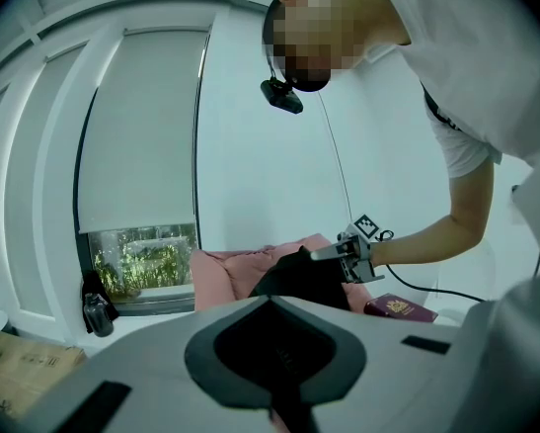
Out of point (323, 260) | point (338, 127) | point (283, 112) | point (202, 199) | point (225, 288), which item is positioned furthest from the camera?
point (338, 127)

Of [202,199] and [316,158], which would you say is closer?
[202,199]

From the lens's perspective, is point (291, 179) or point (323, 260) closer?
point (323, 260)

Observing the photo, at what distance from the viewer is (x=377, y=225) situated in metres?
0.313

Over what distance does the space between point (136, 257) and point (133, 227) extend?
24.4cm

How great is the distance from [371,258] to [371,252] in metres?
0.014

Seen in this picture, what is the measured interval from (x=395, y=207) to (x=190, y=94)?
1728 millimetres

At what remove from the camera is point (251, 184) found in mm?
632

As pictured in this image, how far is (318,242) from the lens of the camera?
0.705m

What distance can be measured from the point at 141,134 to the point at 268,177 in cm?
72.6

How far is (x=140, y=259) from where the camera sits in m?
0.712

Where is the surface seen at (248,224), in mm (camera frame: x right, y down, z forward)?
(-92, 36, 627)

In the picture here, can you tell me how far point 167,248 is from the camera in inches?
30.09

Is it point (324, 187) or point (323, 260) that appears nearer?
point (323, 260)

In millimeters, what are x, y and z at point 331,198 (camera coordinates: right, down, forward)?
(351, -106, 822)

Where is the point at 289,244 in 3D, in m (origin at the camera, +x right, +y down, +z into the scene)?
(0.088, 0.126, 0.657)

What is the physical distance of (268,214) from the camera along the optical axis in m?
0.664

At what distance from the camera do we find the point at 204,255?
490 millimetres

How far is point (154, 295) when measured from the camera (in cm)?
73.1

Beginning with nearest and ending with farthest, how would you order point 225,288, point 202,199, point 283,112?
point 225,288
point 202,199
point 283,112

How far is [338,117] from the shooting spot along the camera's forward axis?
2.875 ft

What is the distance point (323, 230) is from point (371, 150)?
0.856 meters

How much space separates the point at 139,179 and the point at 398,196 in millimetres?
1816
